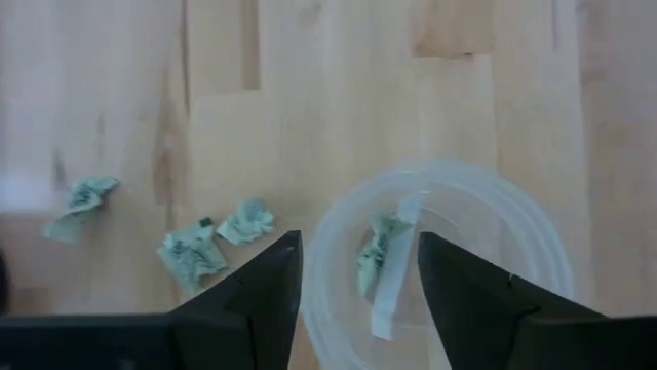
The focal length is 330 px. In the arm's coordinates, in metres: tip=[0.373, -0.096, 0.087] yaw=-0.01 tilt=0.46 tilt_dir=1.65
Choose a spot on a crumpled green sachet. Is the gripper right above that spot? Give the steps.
Crumpled green sachet: pixel (379, 252)
Spot straight below the gripper: (356, 237)
Gap right in the picture ≈ 0.013 m
Gap up in the picture ≈ -0.009 m
Picture right, in the arm's axes = (cos(yaw), sin(yaw)) = (cos(-0.01), sin(-0.01)) = (1.000, -0.010)
Picture up, in the arm's axes = (-sin(yaw), cos(yaw)) = (0.010, 1.000)
Move = gap right × picture right + gap up × picture up = 0.013 × (1.000, -0.010) + (-0.009) × (0.010, 1.000) = (0.013, -0.009) m
New position = tip + move = (0.373, -0.096) + (0.013, -0.009) = (0.386, -0.105) m
Length of the move = √(0.013² + (-0.009)²) = 0.016 m
Lined up (within 0.02 m)? 0.016 < 0.02, so yes
